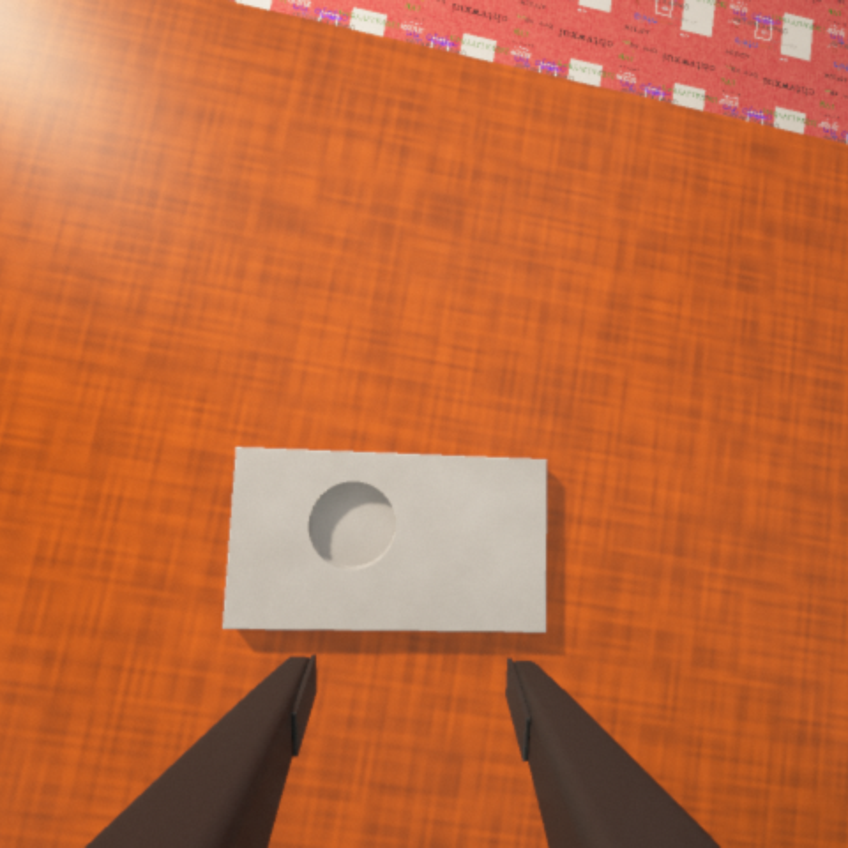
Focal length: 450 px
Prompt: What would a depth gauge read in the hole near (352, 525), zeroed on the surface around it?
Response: 0.8cm

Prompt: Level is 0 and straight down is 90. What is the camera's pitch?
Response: 82 deg

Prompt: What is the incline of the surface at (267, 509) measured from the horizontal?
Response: 0 deg

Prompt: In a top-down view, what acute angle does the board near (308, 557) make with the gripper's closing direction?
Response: 1 deg

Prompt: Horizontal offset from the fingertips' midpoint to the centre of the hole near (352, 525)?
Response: 2.6cm

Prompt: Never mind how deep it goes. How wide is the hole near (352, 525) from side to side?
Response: 4.2cm

